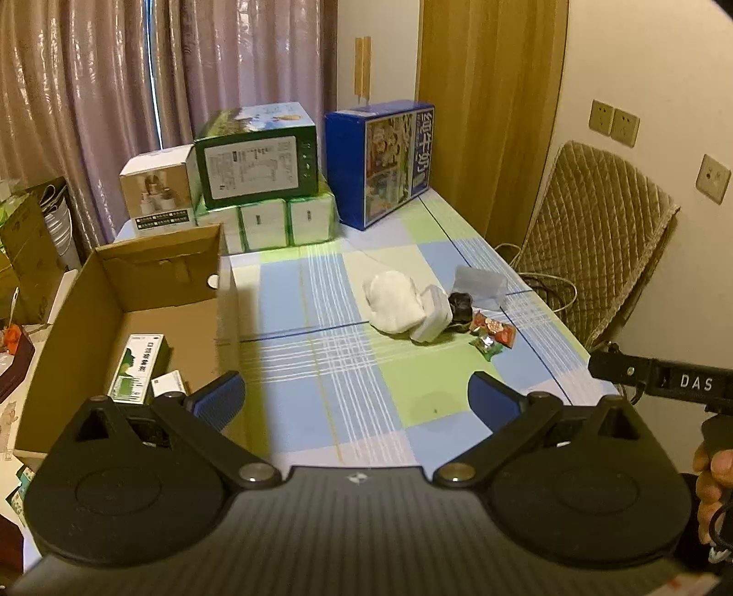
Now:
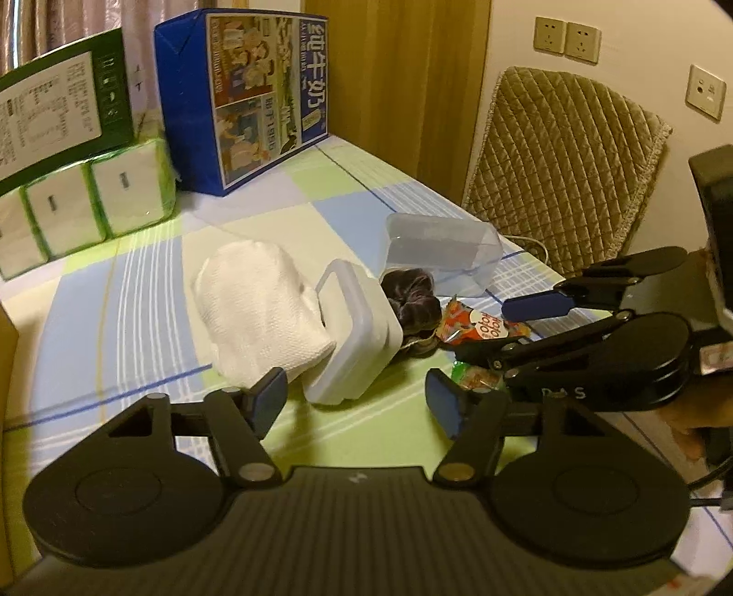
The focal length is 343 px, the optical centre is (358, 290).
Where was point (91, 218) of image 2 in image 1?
[282, 233]
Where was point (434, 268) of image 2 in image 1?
[474, 294]
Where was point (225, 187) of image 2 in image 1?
[365, 225]
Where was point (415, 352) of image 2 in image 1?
[458, 329]
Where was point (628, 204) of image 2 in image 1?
[637, 264]
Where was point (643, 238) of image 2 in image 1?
[649, 292]
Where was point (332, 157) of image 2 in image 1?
[430, 211]
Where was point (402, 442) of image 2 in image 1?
[445, 361]
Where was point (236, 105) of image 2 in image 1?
[376, 176]
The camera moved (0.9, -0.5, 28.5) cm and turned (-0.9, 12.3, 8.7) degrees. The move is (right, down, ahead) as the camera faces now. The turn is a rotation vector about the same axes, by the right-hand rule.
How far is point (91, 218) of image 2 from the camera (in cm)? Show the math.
In image 1: (282, 233)
Lens distortion: too large to triangulate
Estimated depth ≈ 28.2 cm
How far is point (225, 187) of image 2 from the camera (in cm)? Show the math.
In image 1: (365, 225)
Lens distortion: too large to triangulate
Estimated depth ≈ 37.8 cm
